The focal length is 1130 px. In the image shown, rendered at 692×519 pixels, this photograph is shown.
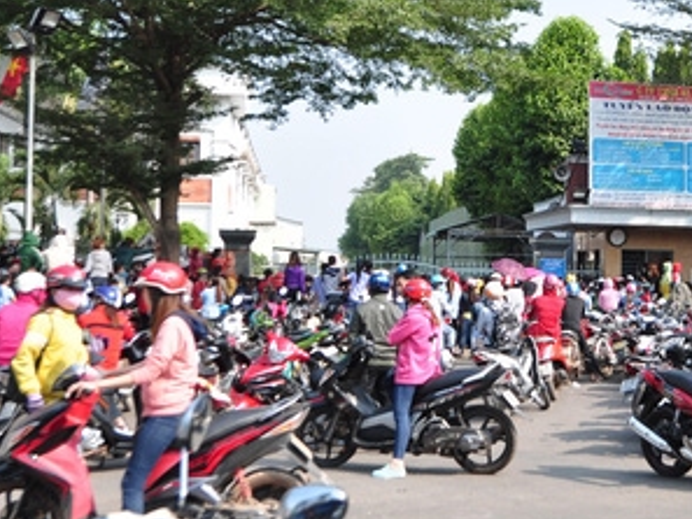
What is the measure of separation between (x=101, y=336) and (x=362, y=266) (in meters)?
13.0

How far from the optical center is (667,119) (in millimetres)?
28105

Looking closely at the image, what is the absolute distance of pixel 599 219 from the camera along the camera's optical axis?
29.7 m

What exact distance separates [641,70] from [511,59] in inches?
972

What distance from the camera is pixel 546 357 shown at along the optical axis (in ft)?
45.5

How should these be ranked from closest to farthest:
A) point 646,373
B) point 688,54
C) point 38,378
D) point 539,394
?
point 38,378 < point 646,373 < point 539,394 < point 688,54

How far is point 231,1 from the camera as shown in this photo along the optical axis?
19347 mm

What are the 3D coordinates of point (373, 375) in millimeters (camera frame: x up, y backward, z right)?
(-1023, -9957, 251)

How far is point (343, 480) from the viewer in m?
9.00

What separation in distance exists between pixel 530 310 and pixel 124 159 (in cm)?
933

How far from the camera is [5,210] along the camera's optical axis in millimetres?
40568

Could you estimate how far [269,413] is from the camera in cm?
642

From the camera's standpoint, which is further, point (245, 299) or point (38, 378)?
point (245, 299)

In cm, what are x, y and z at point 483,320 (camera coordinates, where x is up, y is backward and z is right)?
(-98, -1815, 222)

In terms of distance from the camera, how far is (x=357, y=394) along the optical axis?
9.70 m

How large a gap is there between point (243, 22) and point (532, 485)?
13.6 meters

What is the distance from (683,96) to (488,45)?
9.06 meters

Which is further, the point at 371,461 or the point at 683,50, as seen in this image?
the point at 683,50

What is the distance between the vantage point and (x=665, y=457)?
29.6 feet

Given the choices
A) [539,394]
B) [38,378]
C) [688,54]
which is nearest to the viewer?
[38,378]

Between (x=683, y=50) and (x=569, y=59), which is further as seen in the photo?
(x=569, y=59)

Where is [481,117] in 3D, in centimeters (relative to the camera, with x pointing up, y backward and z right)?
(677, -5370, 644)

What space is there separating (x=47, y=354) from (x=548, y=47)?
39.8 m
